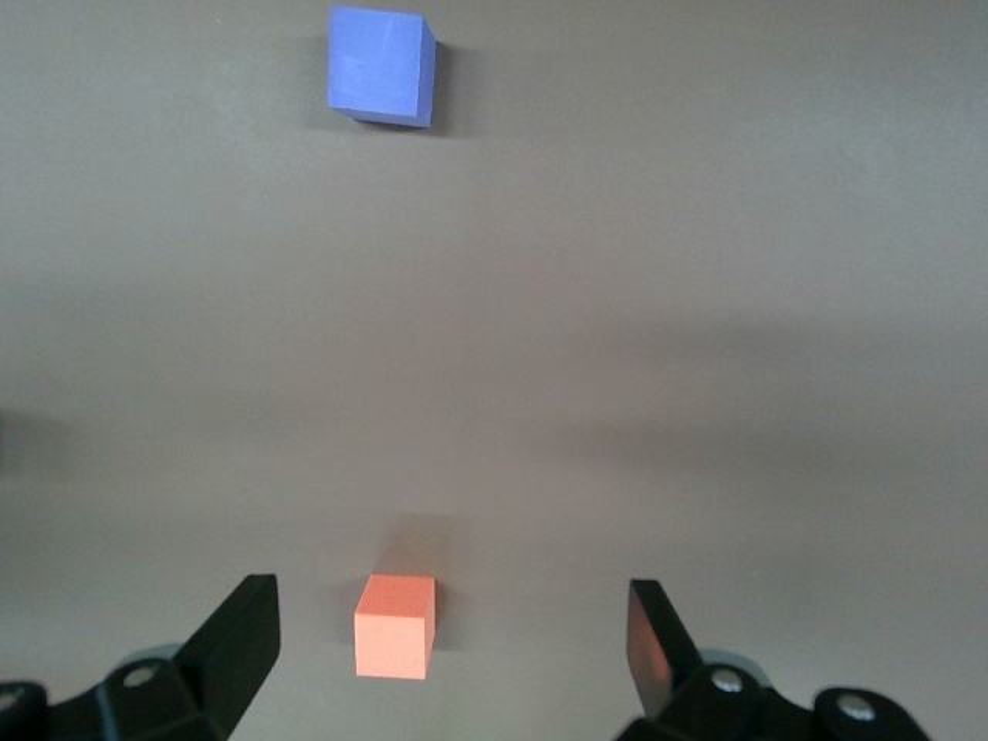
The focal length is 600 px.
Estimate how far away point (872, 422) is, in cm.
49.8
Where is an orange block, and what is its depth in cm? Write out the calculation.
Location: (394, 625)
Edge pixels: (395, 575), (395, 678)
Size in the image = 678 - 575 = 103 px
Actual size ~ 8.6 cm
Distance from the camera = focal length * actual size / size in the image = 600 * 8.6 / 103 = 50.1 cm
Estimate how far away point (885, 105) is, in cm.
43.2
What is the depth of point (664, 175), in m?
0.450
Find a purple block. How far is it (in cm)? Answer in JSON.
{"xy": [382, 64], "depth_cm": 38.2}
